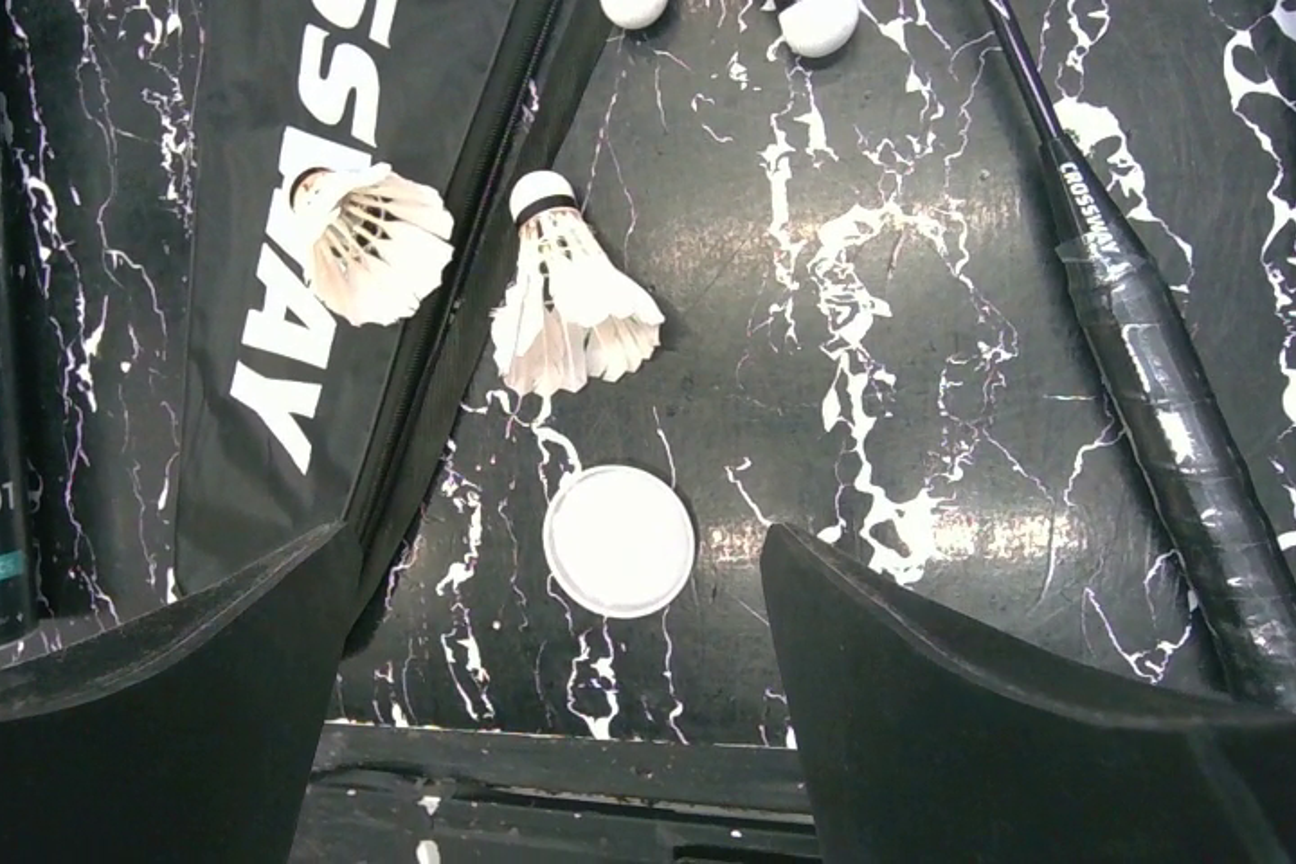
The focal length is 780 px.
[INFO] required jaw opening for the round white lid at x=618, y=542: 68 millimetres.
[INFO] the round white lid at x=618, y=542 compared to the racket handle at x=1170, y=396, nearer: The racket handle.
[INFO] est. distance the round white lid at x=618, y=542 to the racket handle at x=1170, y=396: 202 millimetres.
